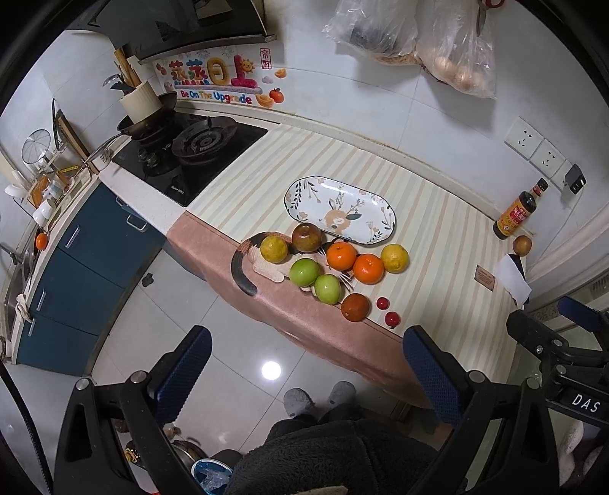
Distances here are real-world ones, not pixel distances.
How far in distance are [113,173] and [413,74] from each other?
3.791ft

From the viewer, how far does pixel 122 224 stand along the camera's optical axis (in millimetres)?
993

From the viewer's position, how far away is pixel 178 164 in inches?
26.86

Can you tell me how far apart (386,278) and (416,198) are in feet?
0.90

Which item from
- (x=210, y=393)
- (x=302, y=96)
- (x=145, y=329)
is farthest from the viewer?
(x=145, y=329)

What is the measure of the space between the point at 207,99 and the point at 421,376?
118.0cm

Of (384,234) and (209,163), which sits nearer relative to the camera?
(384,234)

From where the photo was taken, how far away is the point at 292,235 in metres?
0.50

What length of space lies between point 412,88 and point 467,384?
2.085ft

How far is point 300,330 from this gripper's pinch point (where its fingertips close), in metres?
0.37

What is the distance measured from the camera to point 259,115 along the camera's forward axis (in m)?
0.77

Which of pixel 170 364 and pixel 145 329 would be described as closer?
pixel 170 364

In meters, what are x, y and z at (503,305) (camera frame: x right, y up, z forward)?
(0.532, -0.125, 0.455)

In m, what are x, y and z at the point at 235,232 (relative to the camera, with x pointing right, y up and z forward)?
(-0.174, 0.066, 0.558)

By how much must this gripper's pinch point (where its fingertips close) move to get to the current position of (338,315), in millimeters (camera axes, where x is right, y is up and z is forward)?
(67, -80, 337)

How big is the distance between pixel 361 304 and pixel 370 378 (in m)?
0.22

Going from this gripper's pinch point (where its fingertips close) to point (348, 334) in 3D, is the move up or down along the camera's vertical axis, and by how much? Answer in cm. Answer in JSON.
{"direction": "down", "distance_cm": 11.7}

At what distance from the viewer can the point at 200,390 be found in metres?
1.06

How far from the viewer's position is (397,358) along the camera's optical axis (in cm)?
42.3

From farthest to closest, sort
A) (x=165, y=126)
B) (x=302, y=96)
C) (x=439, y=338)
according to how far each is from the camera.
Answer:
(x=165, y=126) → (x=302, y=96) → (x=439, y=338)

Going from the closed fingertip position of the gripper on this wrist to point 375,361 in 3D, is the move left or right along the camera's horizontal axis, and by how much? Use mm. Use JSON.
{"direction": "right", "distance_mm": 138}

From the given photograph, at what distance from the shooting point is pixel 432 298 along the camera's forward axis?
1.560 ft

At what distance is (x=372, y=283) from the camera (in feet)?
1.56

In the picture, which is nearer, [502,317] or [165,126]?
[502,317]

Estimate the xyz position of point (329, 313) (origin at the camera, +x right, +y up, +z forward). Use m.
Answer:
(0.048, -0.111, 0.470)

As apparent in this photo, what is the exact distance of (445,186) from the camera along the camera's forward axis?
1.994ft

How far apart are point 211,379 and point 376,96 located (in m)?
1.44
